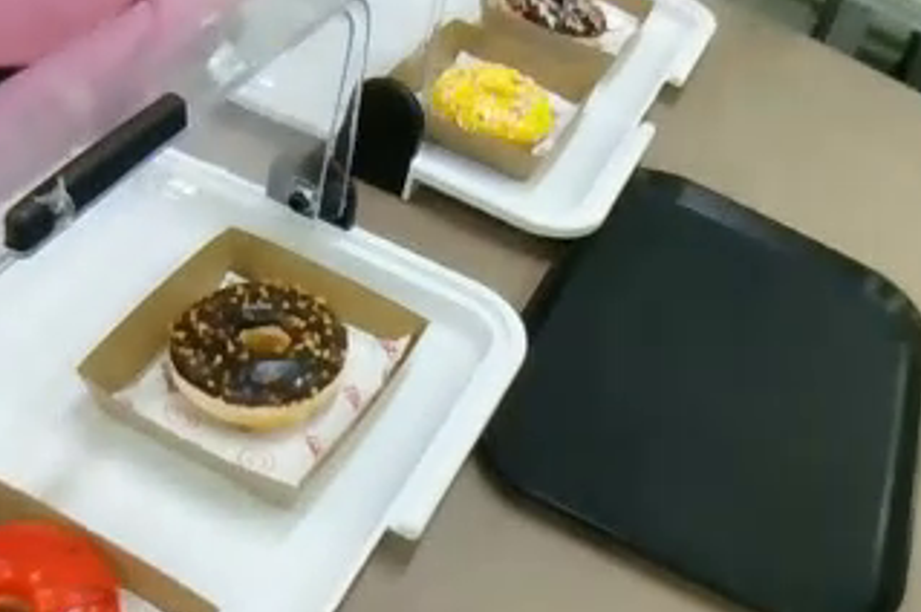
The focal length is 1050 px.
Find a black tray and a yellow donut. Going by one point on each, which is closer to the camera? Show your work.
Black tray: at (714, 405), depth ≈ 61.4 cm
Yellow donut: at (489, 99), depth ≈ 74.3 cm
Compare the depths: 61.4 < 74.3
Closer: black tray
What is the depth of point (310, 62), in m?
0.528
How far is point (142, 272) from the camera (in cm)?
60.1
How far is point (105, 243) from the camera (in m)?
0.615
